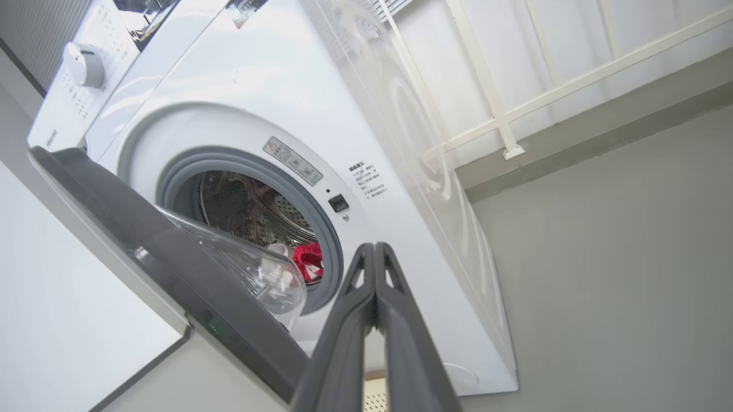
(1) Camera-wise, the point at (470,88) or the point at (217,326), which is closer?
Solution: The point at (217,326).
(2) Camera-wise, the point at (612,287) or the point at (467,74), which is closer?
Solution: The point at (612,287).
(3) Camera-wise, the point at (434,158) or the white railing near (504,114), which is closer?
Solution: The point at (434,158).
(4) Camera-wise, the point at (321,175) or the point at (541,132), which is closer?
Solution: The point at (321,175).
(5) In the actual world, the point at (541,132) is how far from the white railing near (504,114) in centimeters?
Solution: Roughly 20.2 centimeters in a straight line.
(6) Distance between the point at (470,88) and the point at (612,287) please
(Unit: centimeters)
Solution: I get 76.8 centimeters.
